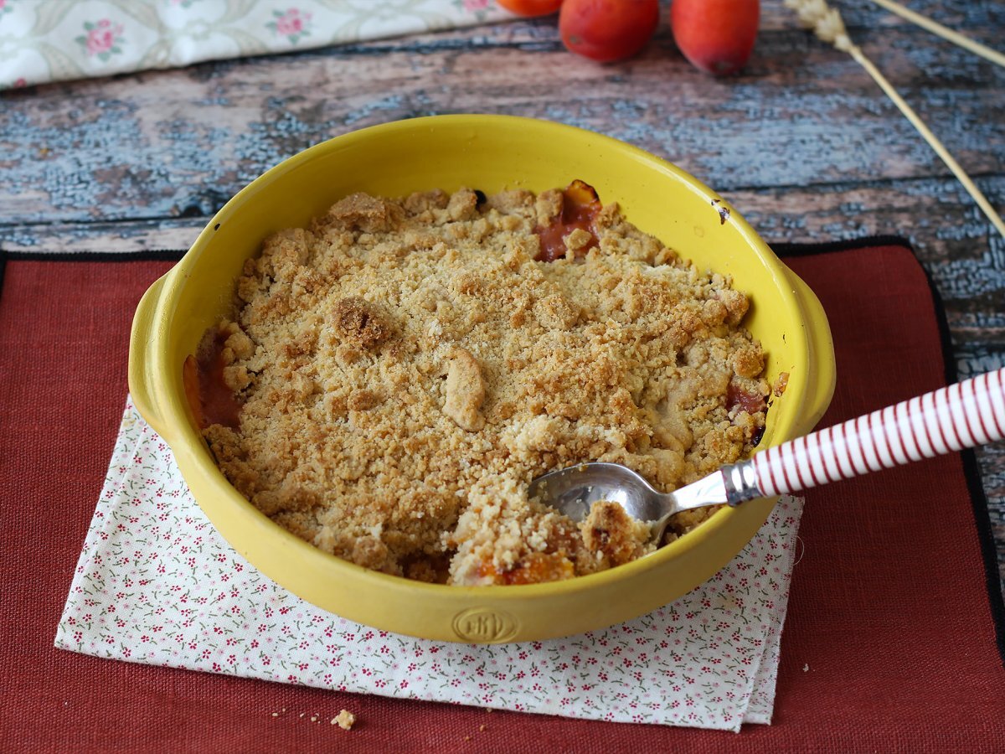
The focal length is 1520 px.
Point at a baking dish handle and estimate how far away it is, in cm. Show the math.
Location: (815, 356)
Edge pixels: (795, 273), (819, 420)
Apparent size = √((819 − 795)² + (420 − 273)²) = 149 px
Actual size ≈ 5.9 cm
Distance = focal length × actual size / apparent size = 1520 × 5.9 / 149 = 60.2 cm
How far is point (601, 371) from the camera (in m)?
0.599
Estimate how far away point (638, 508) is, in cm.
57.1
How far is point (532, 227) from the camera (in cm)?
67.1
